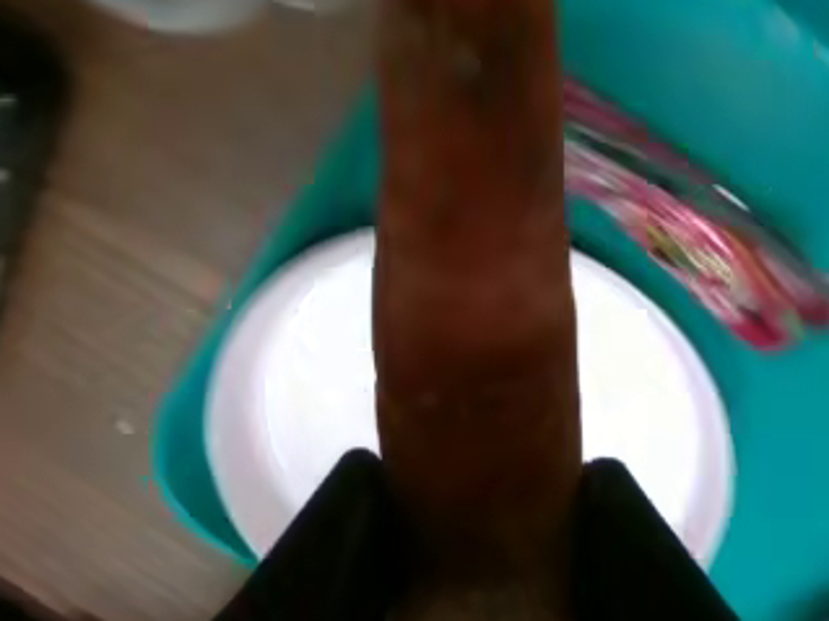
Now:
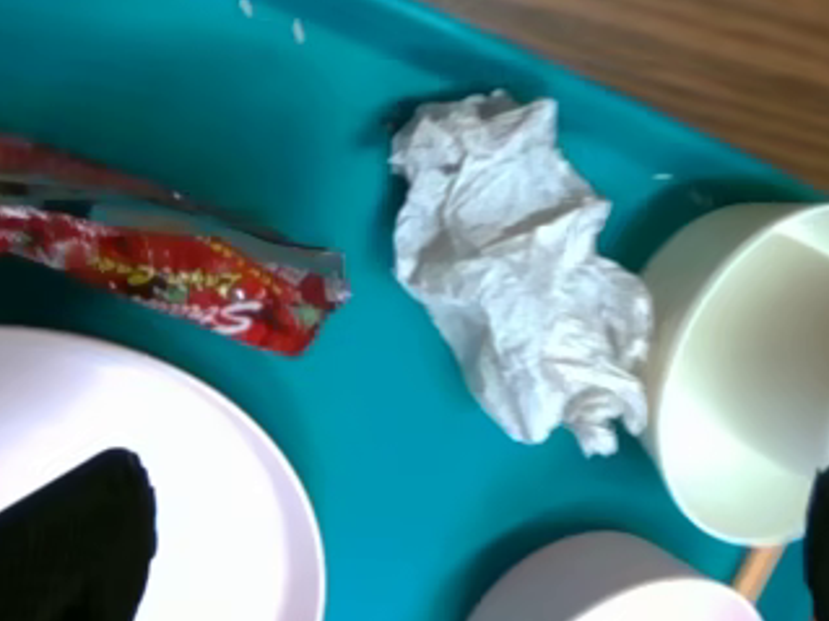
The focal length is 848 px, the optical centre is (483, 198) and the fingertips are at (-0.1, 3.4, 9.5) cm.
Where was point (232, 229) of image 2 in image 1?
[772, 240]
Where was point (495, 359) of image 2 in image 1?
out of view
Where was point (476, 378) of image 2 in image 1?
out of view
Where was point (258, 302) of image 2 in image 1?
[754, 298]
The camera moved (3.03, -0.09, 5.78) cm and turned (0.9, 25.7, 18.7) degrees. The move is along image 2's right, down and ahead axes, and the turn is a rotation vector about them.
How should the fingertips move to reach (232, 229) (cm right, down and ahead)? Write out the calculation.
Same point in image 1: (772, 240)
Lens distortion: small
Without the rotation = (772, 240) rotated by (-0.9, -25.7, -18.7) degrees = (388, 221)
Parallax in x = 388 - 232 = 156 px
Pixels from centre = 388 - 483 = -95 px
Depth = (focal length · move right - pixels from centre · move ahead) / parallax = (848 · 3.03 - (-95) · 5.78) / 156 = (2569.44 - (-549.1)) / 156 = 3118.54 / 156 = 20.0 cm
Right of the camera = (x - centre x) · depth / focal length = (232 - 483) · 20.0 / 848 = -5.9 cm
Down from the camera = (y - centre y) · depth / focal length = (229 - 198) · 20.0 / 848 = 0.7 cm
From the fingertips = (right, down, depth) - fingertips = (-5.9, 0.7, 20.0) - (-0.1, 3.4, 9.5) = (-5.8, -2.7, 10.5) cm
Is that point where the fingertips would close? no
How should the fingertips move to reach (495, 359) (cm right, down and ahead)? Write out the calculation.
Same point in image 1: out of view, so can't triangulate
Depth by eye ≈ 24.1 cm
Right of the camera = (x - centre x) · depth / focal length = (495 - 483) · 24.1 / 848 = 0.3 cm
Down from the camera = (y - centre y) · depth / focal length = (359 - 198) · 24.1 / 848 = 4.6 cm
From the fingertips = (right, down, depth) - fingertips = (0.3, 4.6, 24.1) - (-0.1, 3.4, 9.5) = (0.4, 1.2, 14.6) cm
Is that point where the fingertips would close? no
